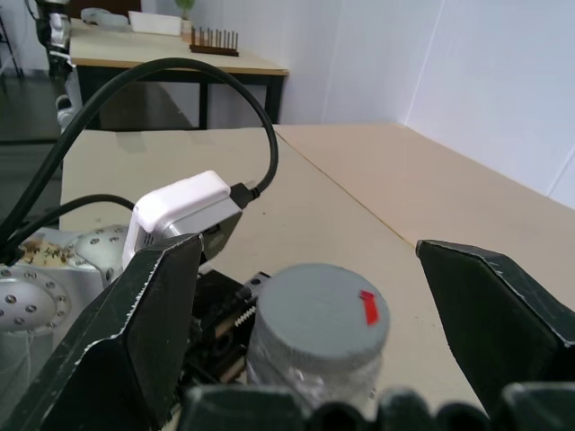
grip width for the lid at (319, 316) (cm)	4.7
